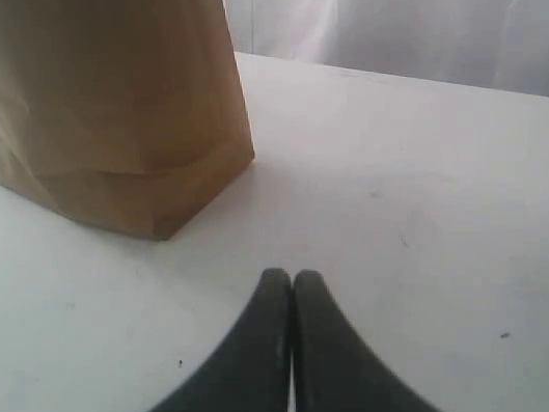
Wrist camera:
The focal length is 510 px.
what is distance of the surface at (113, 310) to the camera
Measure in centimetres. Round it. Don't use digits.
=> Thirty-six centimetres.
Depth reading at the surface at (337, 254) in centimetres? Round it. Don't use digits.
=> Forty-one centimetres.
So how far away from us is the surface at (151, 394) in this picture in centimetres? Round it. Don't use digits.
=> Thirty-one centimetres.
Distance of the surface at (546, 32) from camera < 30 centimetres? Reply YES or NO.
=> NO.
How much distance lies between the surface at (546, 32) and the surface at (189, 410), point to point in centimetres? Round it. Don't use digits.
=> Seventy-seven centimetres.
